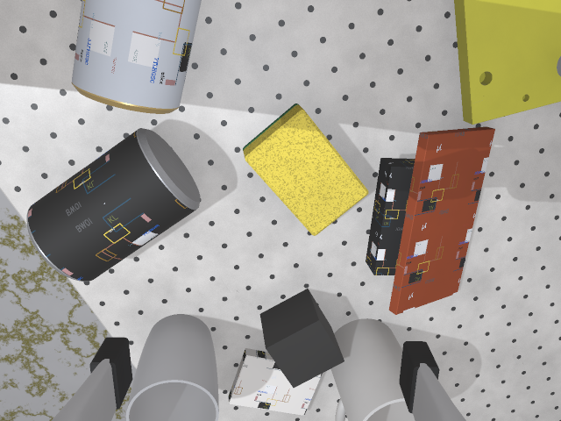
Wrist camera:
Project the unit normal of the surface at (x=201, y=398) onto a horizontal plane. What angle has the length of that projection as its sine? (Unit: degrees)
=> 88
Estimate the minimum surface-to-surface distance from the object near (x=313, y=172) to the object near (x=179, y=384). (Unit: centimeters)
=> 13.7
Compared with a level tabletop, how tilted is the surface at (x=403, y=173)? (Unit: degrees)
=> 0
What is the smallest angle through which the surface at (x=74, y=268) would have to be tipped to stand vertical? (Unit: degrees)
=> 69
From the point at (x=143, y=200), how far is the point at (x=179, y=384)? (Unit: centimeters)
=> 21.1
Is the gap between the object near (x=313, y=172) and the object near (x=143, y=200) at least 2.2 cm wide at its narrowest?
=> yes
